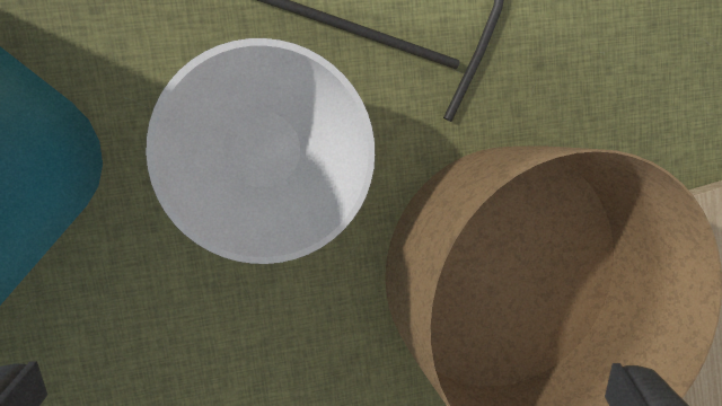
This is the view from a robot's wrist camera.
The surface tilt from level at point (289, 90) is 51 degrees.
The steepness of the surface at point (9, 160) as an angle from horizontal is 90 degrees.
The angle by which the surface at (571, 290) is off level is 0 degrees.
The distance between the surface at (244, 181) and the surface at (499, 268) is 5.8 inches.
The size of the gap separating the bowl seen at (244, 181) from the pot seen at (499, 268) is 1.3 inches.
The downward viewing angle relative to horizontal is 75 degrees.
